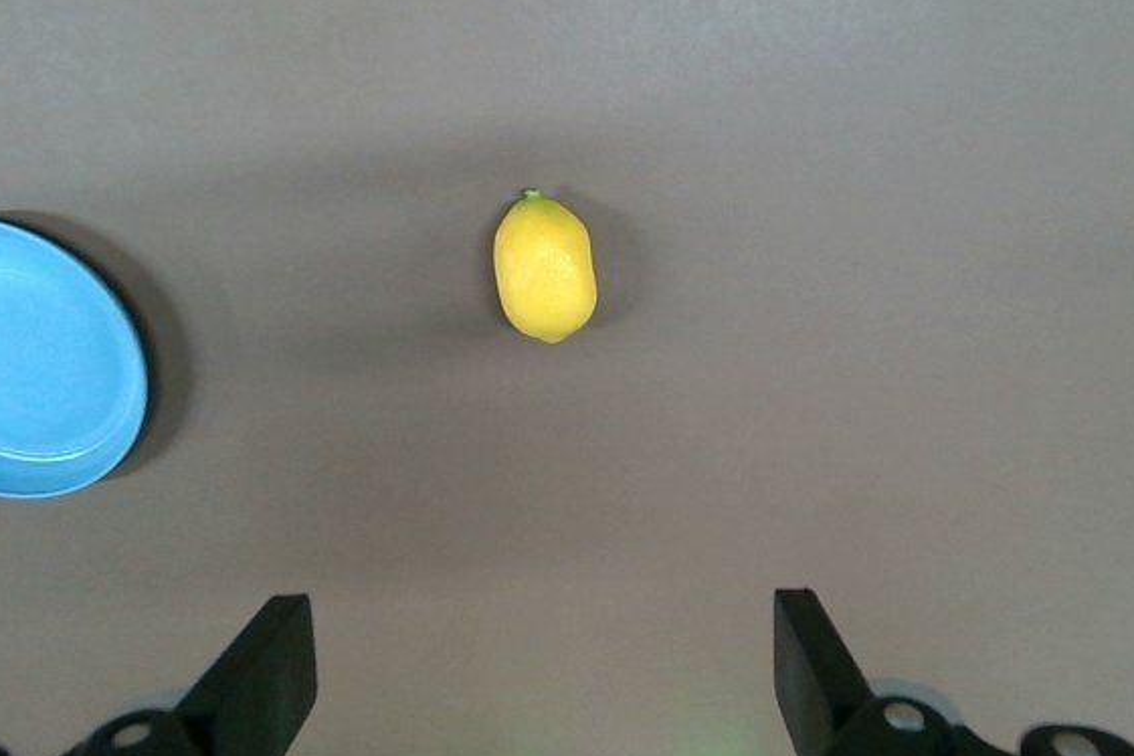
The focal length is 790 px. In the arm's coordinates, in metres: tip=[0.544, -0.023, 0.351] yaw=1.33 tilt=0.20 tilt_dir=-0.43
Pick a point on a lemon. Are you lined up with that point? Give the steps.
Lemon: at (544, 273)
Spot straight below the gripper: (592, 250)
Offset right in the image ~ -0.027 m
Offset up in the image ~ -0.010 m
Image right, in the arm's axes = (cos(yaw), sin(yaw)) = (cos(1.33), sin(1.33)) = (0.238, 0.971)
Image up, in the arm's axes = (-sin(yaw), cos(yaw)) = (-0.971, 0.238)
Move = offset right * image right + offset up * image up = -0.027 * (0.238, 0.971) + (-0.010) * (-0.971, 0.238) = (0.003, -0.029) m
New position = tip + move = (0.544, -0.023) + (0.003, -0.029) = (0.547, -0.052) m
Distance to move = sqrt(0.003**2 + (-0.029)**2) = 0.029 m
Lined up (within 0.02 m)? 0.029 >= 0.02, so no
